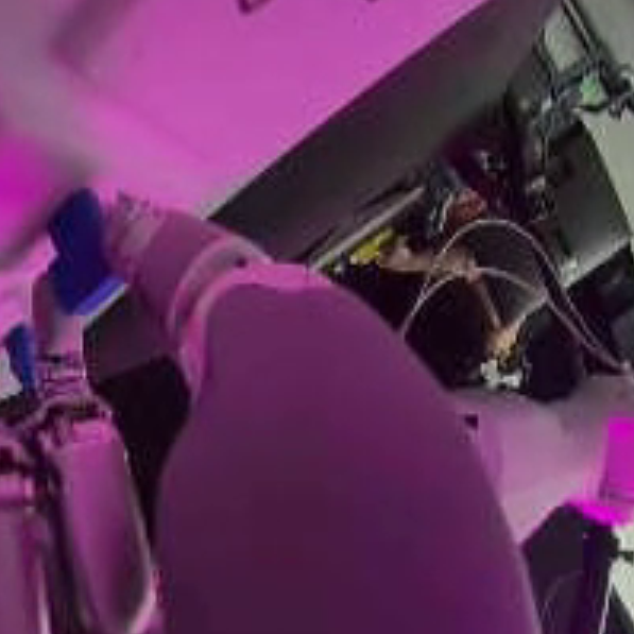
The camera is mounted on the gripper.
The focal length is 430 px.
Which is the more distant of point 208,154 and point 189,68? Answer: Probably point 208,154.
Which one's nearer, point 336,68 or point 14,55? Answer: I'd say point 14,55.
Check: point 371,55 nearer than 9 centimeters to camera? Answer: No
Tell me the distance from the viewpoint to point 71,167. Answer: Estimated at 10.7 centimeters.
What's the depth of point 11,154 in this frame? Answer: It's about 8.4 centimeters away.
